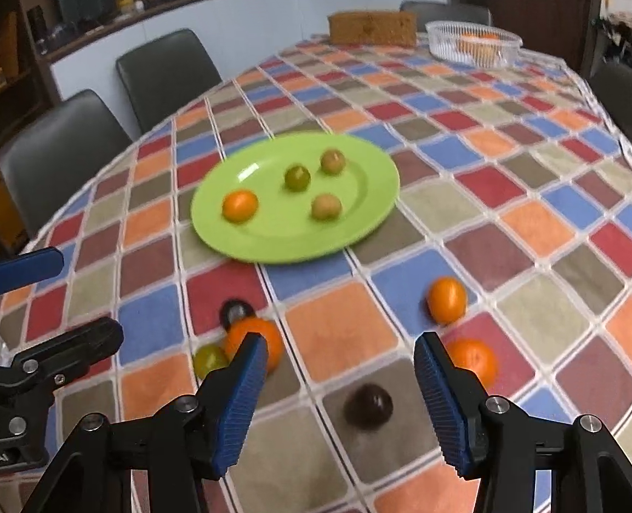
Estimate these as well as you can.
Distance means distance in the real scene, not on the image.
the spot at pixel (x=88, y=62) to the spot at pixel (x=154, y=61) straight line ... 24.4 cm
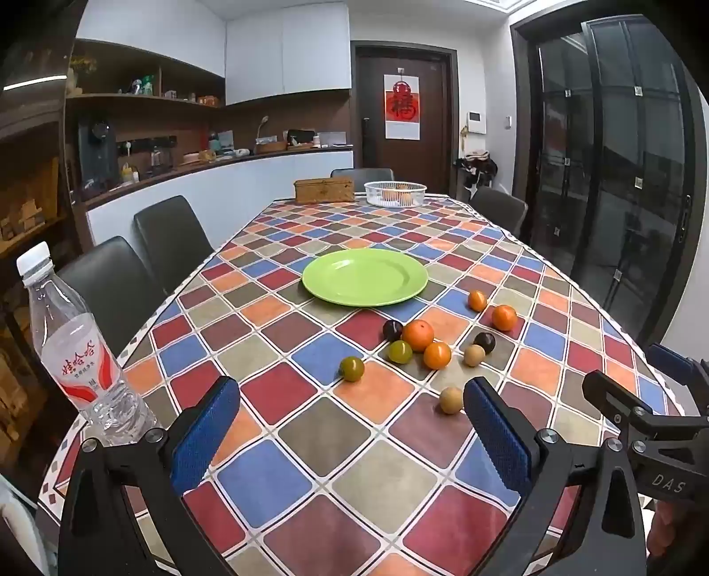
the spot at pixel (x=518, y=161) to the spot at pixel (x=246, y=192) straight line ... 217.4 cm
